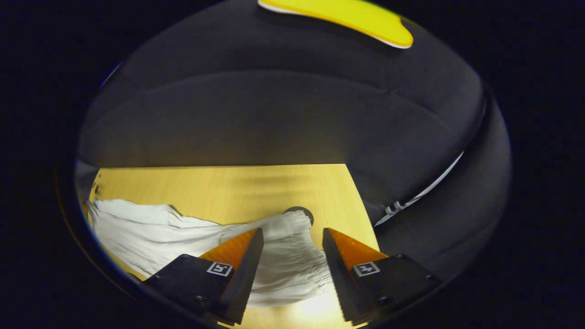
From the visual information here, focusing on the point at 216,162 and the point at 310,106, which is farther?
the point at 216,162

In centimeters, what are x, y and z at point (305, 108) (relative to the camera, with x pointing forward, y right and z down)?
(19.5, 1.7, -9.7)

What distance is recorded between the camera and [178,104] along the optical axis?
0.147 m

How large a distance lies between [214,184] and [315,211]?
202 millimetres

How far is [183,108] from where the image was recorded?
156 millimetres

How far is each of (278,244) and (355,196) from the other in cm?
17.9

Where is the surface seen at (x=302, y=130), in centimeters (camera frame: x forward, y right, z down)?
(23.6, 1.6, -7.2)

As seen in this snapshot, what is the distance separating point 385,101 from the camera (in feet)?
0.578

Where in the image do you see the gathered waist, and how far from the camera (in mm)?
(292, 228), 201 mm

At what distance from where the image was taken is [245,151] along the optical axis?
0.900ft

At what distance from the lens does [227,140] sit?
0.240 meters

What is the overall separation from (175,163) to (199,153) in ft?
0.330

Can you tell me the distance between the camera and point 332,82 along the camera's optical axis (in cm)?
15.2

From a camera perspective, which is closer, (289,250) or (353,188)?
(289,250)

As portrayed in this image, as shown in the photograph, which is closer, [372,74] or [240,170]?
[372,74]

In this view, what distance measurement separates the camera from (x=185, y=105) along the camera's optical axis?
153 millimetres

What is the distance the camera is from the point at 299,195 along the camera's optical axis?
26.0 cm

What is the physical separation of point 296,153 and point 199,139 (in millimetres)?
193
